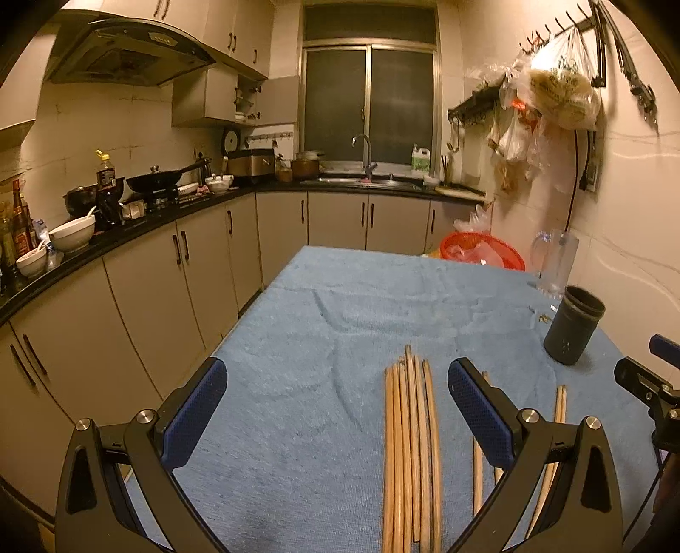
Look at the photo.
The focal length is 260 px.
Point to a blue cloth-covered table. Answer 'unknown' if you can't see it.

column 298, row 426

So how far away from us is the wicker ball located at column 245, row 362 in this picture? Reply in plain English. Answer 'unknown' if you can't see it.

unknown

